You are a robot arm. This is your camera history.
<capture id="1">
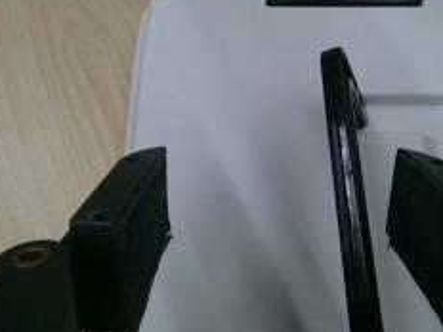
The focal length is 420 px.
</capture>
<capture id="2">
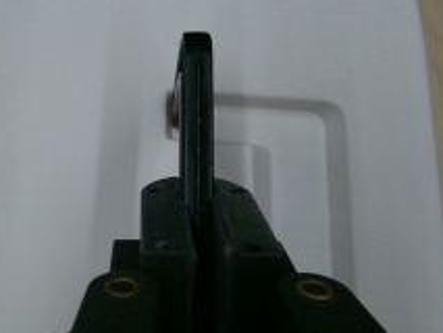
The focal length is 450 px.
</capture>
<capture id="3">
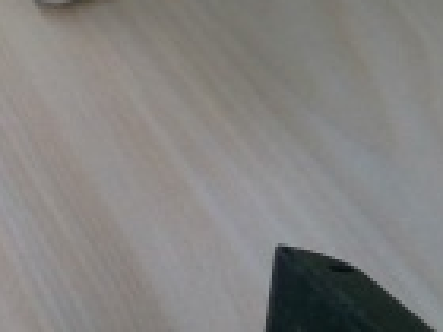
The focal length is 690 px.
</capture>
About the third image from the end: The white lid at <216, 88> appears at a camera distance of 17 centimeters.
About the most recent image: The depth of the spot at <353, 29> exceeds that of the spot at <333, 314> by 14 centimeters.
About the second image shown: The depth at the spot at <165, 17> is 15 centimeters.
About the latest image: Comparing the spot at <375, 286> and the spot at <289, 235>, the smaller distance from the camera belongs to the spot at <375, 286>.
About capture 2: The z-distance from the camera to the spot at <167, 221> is 9 centimeters.
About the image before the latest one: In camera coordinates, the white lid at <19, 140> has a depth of 13 centimeters.
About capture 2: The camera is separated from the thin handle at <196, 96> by 10 centimeters.
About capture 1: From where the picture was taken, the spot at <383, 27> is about 18 centimeters away.
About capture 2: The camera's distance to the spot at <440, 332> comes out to 14 centimeters.
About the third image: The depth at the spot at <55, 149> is 19 centimeters.
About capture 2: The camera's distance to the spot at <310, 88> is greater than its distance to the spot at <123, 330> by 10 centimeters.
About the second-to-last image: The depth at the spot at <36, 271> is 12 centimeters.
